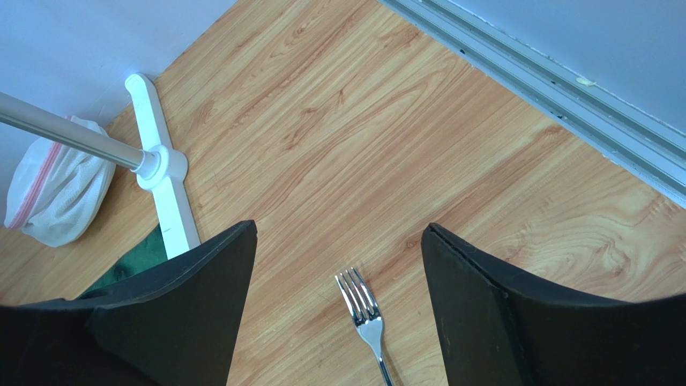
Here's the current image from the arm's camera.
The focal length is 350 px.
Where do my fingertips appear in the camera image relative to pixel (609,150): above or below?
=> below
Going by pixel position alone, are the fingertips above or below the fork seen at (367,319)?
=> above
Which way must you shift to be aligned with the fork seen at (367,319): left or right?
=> right
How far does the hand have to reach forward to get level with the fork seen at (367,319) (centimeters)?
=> ~1.1 cm
